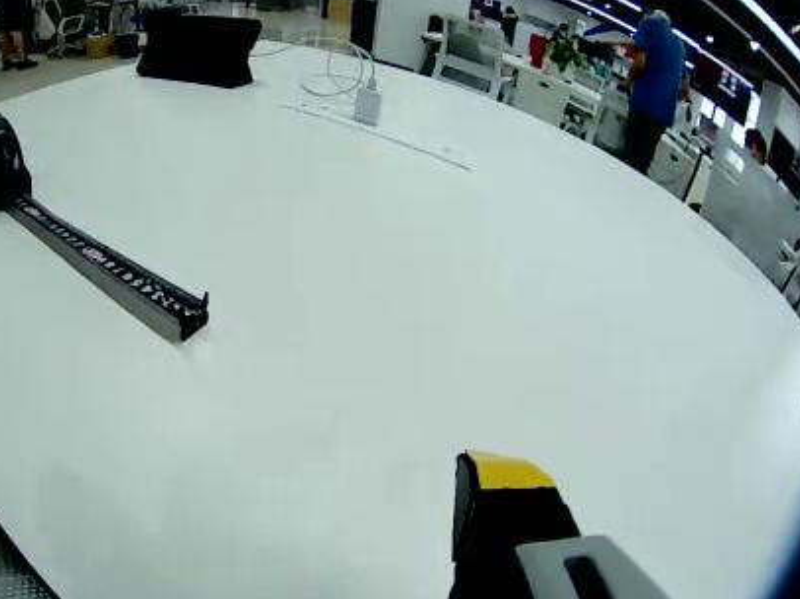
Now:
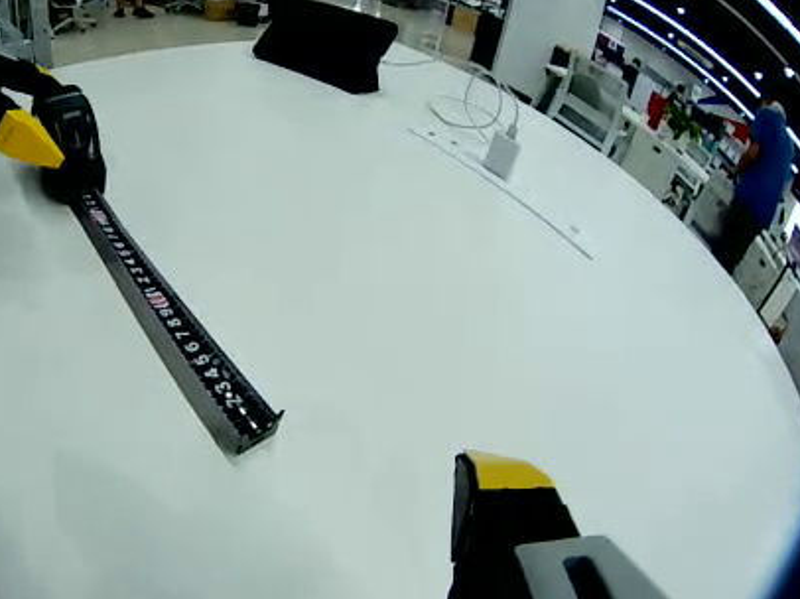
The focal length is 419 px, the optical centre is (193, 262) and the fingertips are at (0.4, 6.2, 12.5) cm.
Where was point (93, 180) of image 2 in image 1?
[21, 185]
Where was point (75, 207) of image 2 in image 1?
[11, 211]
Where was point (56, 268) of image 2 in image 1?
[5, 258]
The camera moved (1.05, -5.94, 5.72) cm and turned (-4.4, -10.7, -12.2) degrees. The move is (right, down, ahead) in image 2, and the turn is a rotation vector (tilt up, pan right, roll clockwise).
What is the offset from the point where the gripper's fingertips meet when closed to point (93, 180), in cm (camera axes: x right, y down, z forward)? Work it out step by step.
In image 1: (21, 185)
Lens distortion: too large to triangulate
Depth: about 33.0 cm
Right of the camera: about -8.1 cm
Down from the camera: about -6.7 cm
From the fingertips = (right, down, depth) - fingertips = (-8.1, -6.7, 33.0) - (0.4, 6.2, 12.5) = (-8.5, -12.9, 20.5) cm
Between the fingers? no
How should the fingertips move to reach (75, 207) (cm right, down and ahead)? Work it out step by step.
In image 1: (11, 211)
Lens distortion: too large to triangulate
Depth: about 32.2 cm
Right of the camera: about -9.4 cm
Down from the camera: about -4.3 cm
From the fingertips = (right, down, depth) - fingertips = (-9.4, -4.3, 32.2) - (0.4, 6.2, 12.5) = (-9.8, -10.5, 19.7) cm
Between the fingers? no
